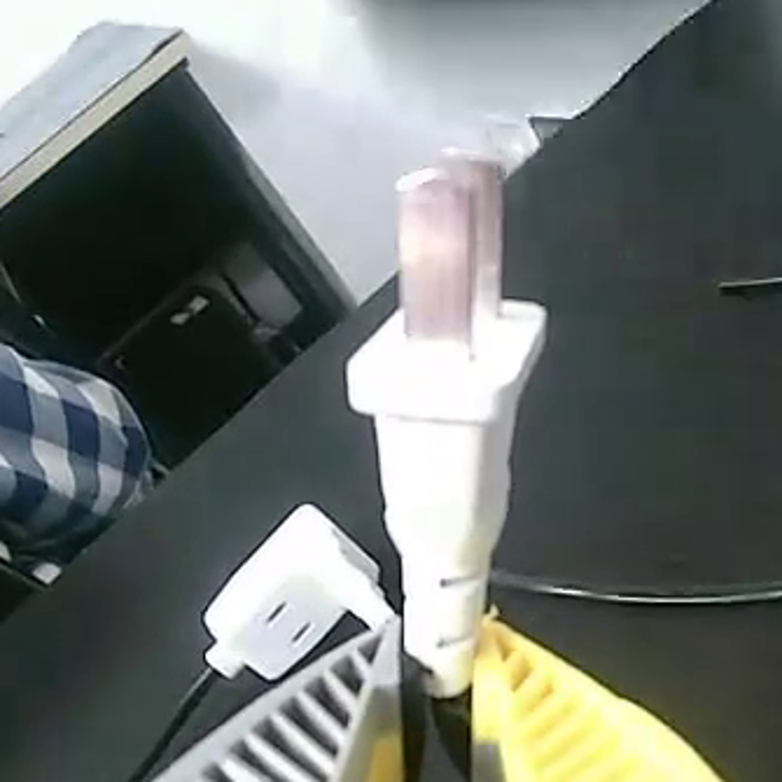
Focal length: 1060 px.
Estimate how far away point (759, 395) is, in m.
0.313
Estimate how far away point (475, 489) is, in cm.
10.9
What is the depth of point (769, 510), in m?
0.279
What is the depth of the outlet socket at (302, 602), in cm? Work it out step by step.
Actual size: about 5.4 cm
Endpoints: (229, 677), (357, 548)
Size in pixels = sqrt((357 - 229)^2 + (677 - 548)^2) = 182 px
Distance from the camera = focal length * actual size / size in pixels = 1060 * 5.4 / 182 = 31.5 cm
